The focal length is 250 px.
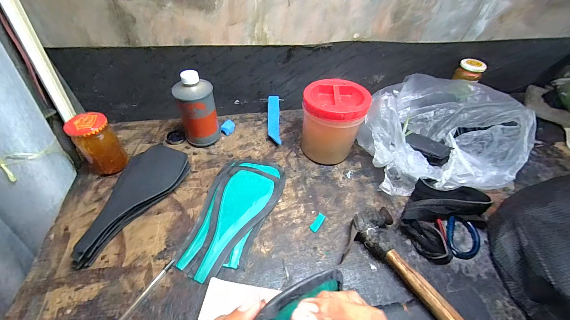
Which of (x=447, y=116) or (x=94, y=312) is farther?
(x=447, y=116)

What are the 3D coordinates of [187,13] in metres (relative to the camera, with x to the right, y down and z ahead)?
(-0.198, -0.299, 0.499)

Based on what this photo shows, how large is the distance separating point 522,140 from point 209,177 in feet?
2.026

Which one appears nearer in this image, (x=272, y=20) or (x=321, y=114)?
(x=321, y=114)

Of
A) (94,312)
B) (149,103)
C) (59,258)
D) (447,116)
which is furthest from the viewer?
(149,103)

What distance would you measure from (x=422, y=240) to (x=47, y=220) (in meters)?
0.647

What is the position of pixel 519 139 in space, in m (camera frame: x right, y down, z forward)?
(0.465, -0.041, 0.488)

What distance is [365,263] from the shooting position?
38.6cm

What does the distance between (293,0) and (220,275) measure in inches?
21.18

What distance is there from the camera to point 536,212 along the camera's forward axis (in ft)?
1.305

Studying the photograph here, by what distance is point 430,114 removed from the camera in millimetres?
572

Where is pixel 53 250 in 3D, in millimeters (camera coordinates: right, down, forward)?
(-350, 137, 371)

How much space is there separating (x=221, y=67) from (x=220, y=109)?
0.123m

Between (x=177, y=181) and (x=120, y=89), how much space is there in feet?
1.059

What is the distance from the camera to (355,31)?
0.579 meters

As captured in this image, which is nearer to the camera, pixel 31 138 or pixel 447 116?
pixel 31 138

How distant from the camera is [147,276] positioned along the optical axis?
0.356 m

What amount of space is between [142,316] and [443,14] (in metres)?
0.826

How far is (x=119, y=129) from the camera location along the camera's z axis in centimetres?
57.4

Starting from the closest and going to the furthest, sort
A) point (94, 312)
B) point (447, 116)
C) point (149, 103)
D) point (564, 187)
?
point (94, 312) < point (564, 187) < point (447, 116) < point (149, 103)

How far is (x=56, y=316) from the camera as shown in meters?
0.316

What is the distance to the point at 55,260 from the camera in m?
0.362

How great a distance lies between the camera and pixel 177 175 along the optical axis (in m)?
0.441
